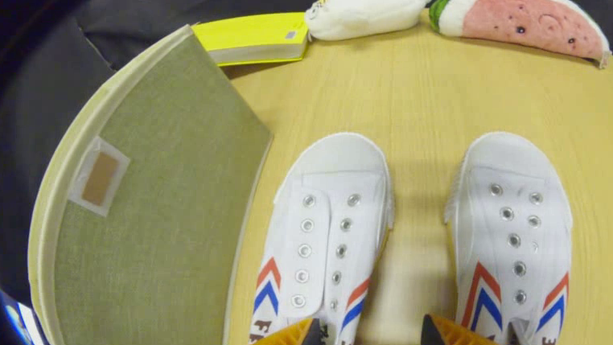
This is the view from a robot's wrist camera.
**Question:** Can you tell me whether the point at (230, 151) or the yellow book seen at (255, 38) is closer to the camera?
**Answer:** The point at (230, 151) is nearer the lens.

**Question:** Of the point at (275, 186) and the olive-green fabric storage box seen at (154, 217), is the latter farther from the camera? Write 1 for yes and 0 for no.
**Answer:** 0

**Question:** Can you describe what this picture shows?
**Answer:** A gripper's orange-and-black fingers reach toward a pair of white sneakers on a light wooden surface, with a green box-like object to the left and a few soft items along the far edge.

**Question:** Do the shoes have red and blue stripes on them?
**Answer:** Yes, they do.

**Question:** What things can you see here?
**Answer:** I can see two white shoes, a green fabric-covered box or binder, a bright yellow book-like object, a white plush item and a watermelon-patterned plush item on a wooden surface.

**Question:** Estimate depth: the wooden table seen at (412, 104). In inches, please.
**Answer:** I'd estimate 9.8 inches.

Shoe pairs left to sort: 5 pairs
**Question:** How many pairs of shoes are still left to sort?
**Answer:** There are 5 pairs of shoes left to sort.

